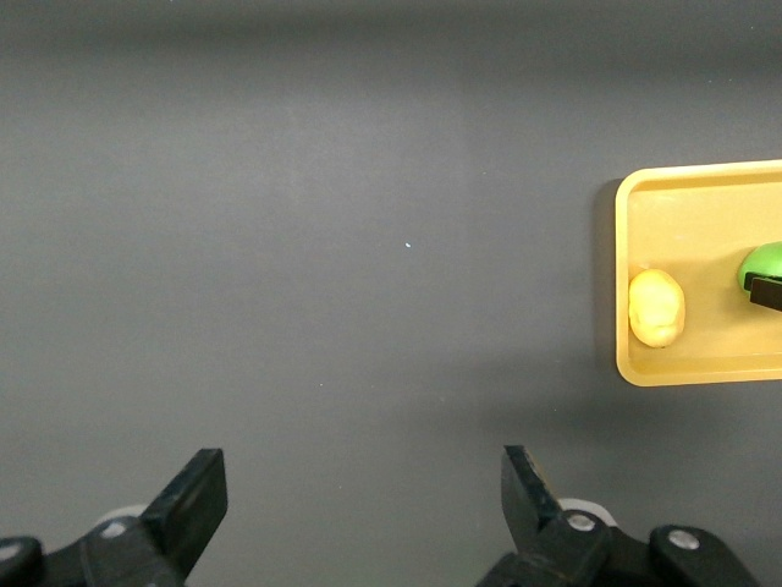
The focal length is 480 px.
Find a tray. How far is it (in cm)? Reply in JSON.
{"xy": [690, 223], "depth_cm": 58.2}
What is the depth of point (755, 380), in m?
0.607
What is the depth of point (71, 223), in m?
0.608
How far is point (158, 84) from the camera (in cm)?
58.4
